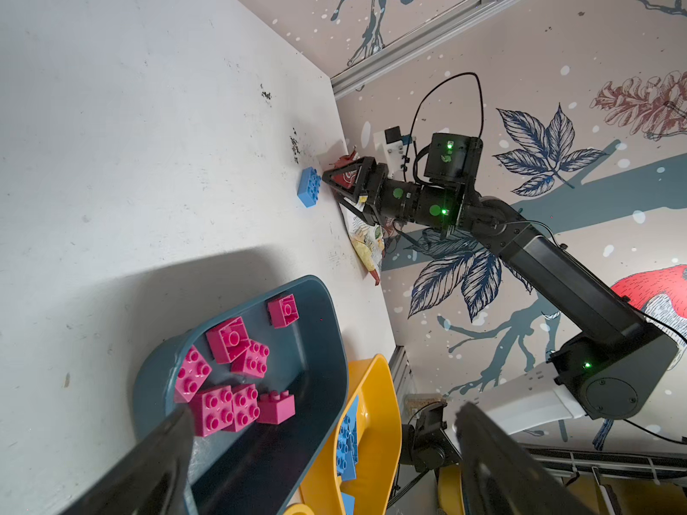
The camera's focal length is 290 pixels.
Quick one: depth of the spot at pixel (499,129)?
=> Approximately 68.2 cm
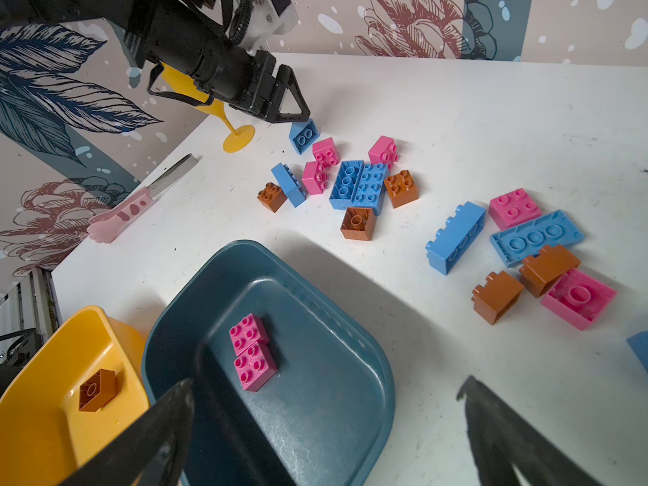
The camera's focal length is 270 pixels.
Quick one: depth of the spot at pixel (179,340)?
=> Approximately 31.5 cm
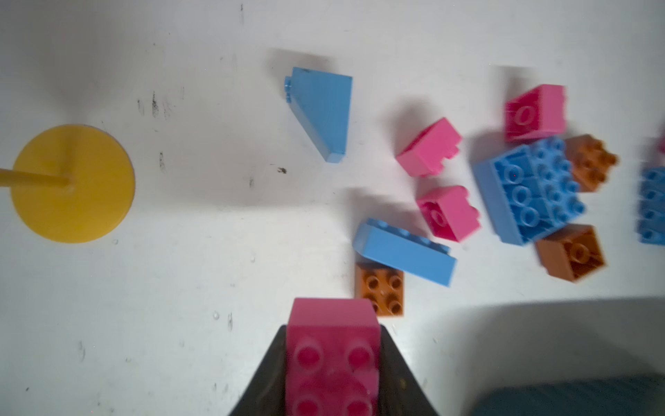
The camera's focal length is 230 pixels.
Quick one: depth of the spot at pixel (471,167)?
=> Approximately 19.2 cm
